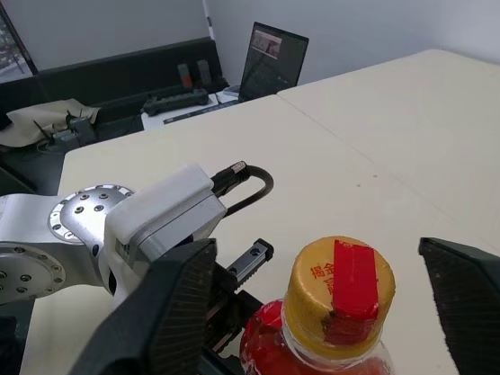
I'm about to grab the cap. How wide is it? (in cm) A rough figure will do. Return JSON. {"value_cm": 3}
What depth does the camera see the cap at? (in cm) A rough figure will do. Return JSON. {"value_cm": 10}
